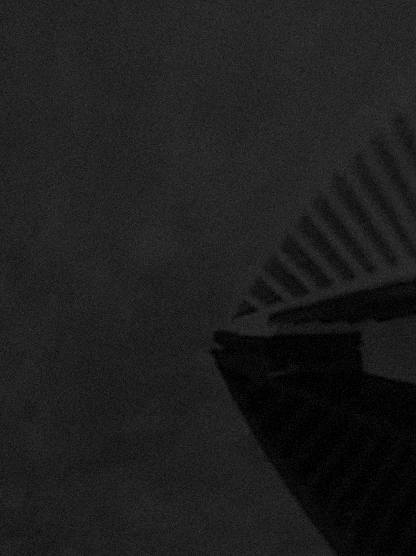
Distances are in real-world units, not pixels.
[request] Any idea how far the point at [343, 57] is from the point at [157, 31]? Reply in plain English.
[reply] As the crow flies, the point at [343, 57] to the point at [157, 31] is 30 millimetres.
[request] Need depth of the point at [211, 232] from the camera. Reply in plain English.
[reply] The camera depth at the point at [211, 232] is 156 millimetres.
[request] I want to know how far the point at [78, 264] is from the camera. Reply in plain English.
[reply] The depth of the point at [78, 264] is 155 millimetres.
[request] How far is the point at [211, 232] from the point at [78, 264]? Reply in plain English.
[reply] In the real scene, the point at [211, 232] and the point at [78, 264] are separated by 23 millimetres, point to point.
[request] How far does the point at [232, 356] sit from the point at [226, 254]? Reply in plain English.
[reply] In the real scene, the point at [226, 254] and the point at [232, 356] are separated by 29 millimetres, point to point.
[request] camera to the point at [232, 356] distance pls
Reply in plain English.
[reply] The camera sees the point at [232, 356] at a depth of 133 millimetres.
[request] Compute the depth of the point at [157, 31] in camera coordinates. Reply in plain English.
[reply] The camera sees the point at [157, 31] at a depth of 148 millimetres.
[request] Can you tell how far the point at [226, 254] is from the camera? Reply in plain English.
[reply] From where the picture was taken, the point at [226, 254] is about 158 millimetres away.
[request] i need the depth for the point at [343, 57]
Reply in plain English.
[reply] The point at [343, 57] appears at a camera distance of 152 millimetres.
